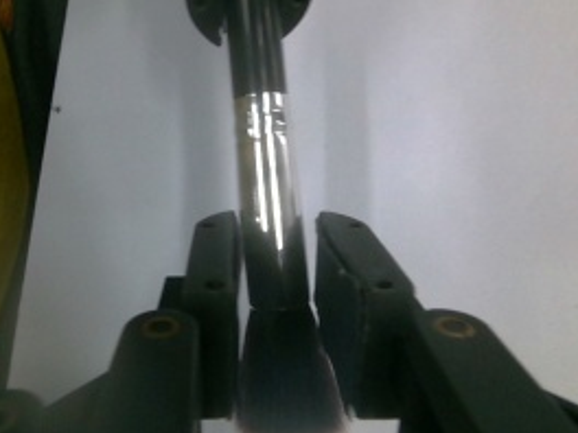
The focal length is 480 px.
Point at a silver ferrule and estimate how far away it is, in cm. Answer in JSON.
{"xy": [270, 211], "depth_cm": 8.7}
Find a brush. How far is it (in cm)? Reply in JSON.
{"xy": [290, 405], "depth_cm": 8.4}
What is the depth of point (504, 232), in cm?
15.8
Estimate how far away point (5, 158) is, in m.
0.23
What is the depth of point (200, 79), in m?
0.16
